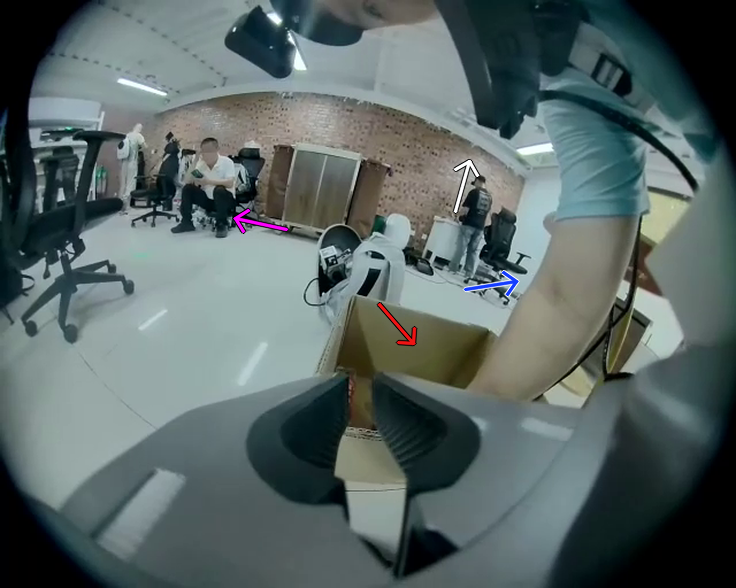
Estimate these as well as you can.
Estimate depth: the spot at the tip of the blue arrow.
about 2.83 m

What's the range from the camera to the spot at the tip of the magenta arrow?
about 2.11 m

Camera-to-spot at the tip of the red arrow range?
about 0.46 m

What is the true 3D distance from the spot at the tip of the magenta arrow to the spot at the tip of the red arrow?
about 2.91 m

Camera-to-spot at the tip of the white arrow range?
about 2.58 m

